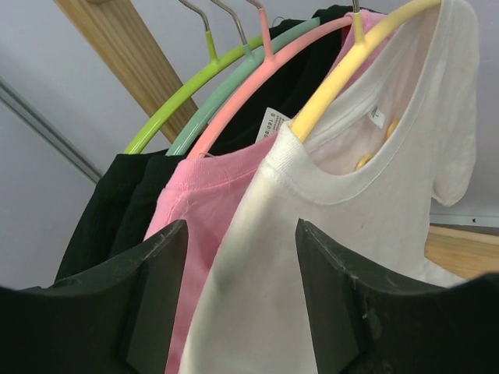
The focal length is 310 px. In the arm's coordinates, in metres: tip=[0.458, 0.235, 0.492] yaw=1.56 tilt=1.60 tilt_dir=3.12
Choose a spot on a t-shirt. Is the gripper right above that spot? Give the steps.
T-shirt: pixel (250, 327)
Going straight down, the gripper lands at: (243, 230)
Error right in the image ≈ -0.016 m (as if seen from straight overhead; perspective puts the point's pixel right of the landing spot)
Error up in the image ≈ -0.026 m
Image right, in the arm's axes = (cos(yaw), sin(yaw)) = (cos(1.56), sin(1.56)) = (0.011, 1.000)
Image up, in the arm's axes = (-sin(yaw), cos(yaw)) = (-1.000, 0.011)
Move = error right × image right + error up × image up = -0.016 × (0.011, 1.000) + (-0.026) × (-1.000, 0.011) = (0.026, -0.016) m
New position = tip + move = (0.458, 0.235) + (0.026, -0.016) = (0.484, 0.219) m
Length of the move = √(0.026² + (-0.016)²) = 0.031 m
Lined up (within 0.02 m)? 0.031 ≥ 0.02, so no
